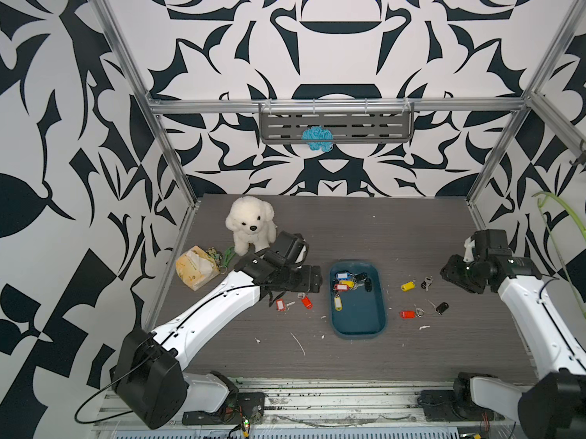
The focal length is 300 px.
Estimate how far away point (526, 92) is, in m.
0.919
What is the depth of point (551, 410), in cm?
40.5
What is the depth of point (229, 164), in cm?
114.0
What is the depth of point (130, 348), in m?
0.414
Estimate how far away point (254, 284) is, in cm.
53.6
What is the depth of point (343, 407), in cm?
76.3
